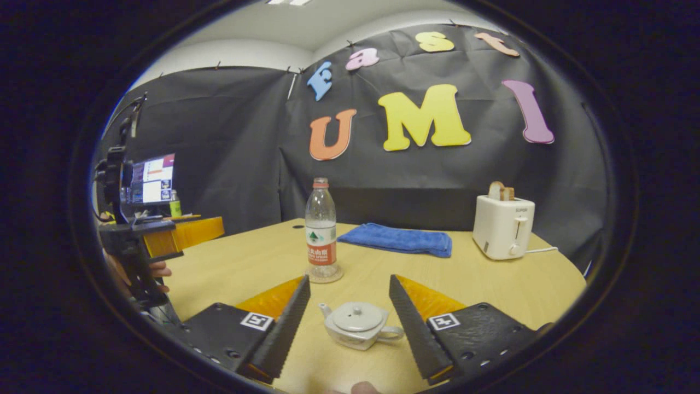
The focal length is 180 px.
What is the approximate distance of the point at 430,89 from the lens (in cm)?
52.4

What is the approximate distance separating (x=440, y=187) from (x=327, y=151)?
0.61 meters

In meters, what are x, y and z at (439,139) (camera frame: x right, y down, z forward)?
(0.323, -0.259, 0.552)

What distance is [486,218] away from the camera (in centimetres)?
36.6

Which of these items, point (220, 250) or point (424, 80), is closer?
point (220, 250)

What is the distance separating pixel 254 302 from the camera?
0.09 meters

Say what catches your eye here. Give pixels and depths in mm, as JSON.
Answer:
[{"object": "round coaster", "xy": [325, 275], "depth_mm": 337}]

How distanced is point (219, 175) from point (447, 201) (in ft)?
4.00

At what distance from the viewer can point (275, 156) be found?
109.8 centimetres

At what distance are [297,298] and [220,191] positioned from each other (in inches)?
43.13

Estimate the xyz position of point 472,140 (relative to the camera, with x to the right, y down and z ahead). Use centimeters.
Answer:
(42.0, -24.1, 46.5)

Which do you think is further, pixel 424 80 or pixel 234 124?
pixel 234 124

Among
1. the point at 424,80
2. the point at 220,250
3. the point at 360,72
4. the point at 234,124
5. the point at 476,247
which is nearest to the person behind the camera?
the point at 476,247

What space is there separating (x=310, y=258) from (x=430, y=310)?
0.964ft

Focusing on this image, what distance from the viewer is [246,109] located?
0.91 m

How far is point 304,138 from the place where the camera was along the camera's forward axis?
1.01 meters

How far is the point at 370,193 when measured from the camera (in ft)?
2.46

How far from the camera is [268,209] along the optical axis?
3.531 ft
